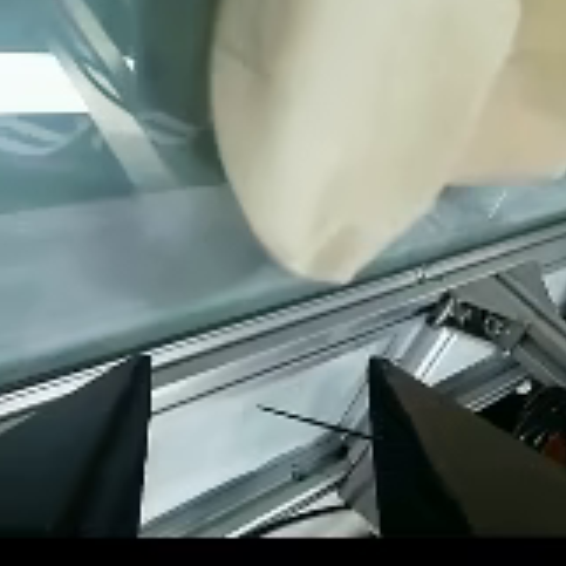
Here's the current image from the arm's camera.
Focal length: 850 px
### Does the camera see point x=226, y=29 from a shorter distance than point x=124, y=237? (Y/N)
Y

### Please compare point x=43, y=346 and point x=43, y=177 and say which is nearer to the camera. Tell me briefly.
Comparing how far point x=43, y=346 and point x=43, y=177 are from the camera, the nearer is point x=43, y=177.

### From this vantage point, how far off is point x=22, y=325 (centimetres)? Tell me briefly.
In camera coordinates, point x=22, y=325 has a depth of 20.5 centimetres.

